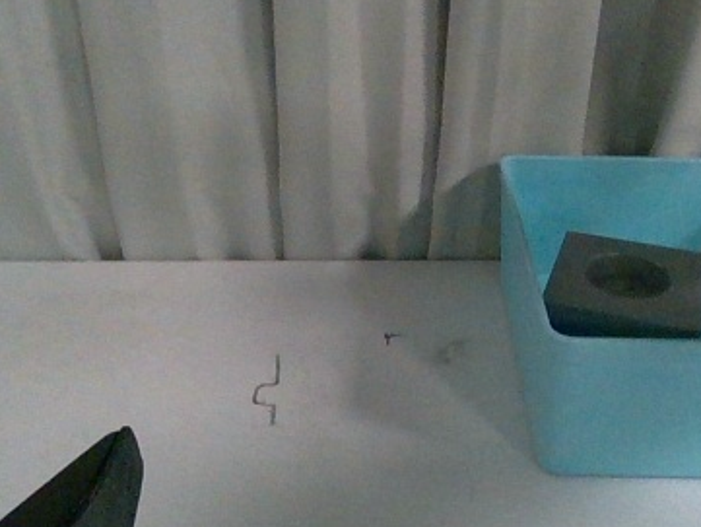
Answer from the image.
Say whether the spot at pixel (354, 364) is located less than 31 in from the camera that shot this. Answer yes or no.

yes

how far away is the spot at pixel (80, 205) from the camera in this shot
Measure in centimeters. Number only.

62.5

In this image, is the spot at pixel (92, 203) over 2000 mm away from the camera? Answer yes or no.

no

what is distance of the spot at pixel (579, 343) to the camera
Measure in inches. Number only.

15.0

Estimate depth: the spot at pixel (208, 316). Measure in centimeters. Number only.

58.5

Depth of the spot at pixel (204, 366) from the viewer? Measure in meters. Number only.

0.533

